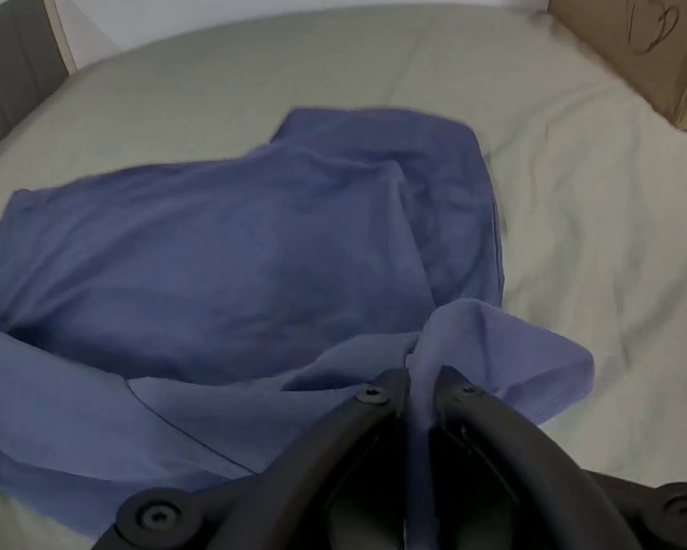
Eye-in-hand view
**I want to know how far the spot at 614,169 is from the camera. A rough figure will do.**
Around 26 cm.

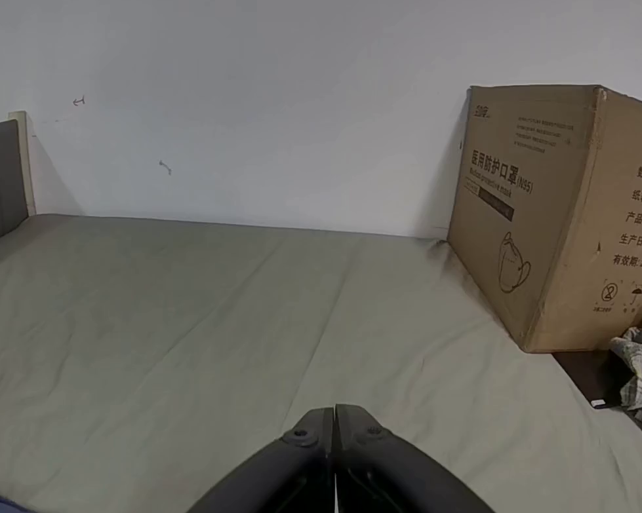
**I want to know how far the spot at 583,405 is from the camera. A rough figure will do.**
Around 48 cm.

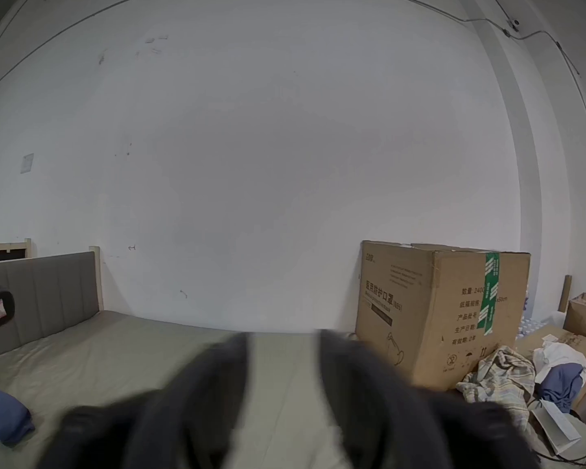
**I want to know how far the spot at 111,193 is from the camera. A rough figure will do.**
Around 108 cm.

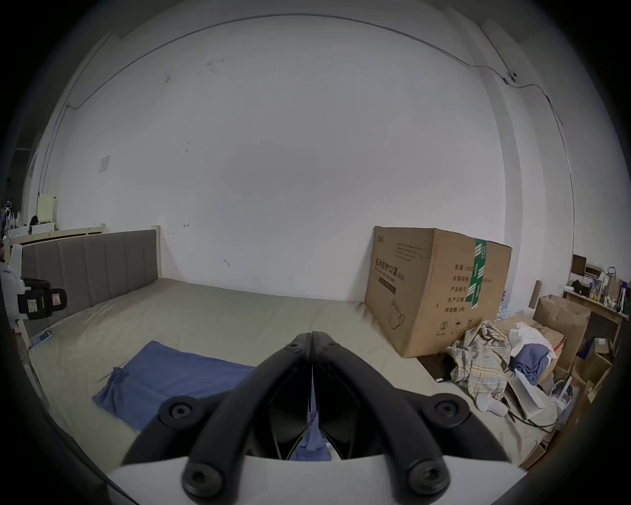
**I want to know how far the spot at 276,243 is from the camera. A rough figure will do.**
Around 112 cm.

